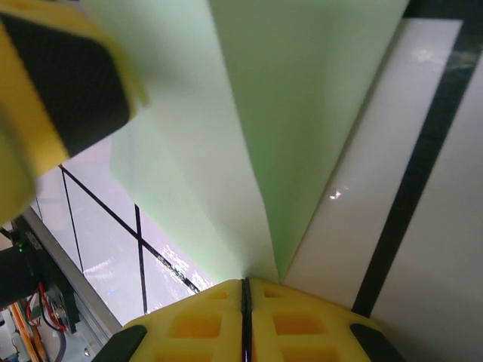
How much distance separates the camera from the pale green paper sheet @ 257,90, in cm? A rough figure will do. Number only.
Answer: 7
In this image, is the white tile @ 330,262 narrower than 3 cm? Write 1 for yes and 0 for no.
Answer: 1
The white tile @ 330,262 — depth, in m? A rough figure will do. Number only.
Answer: 0.07
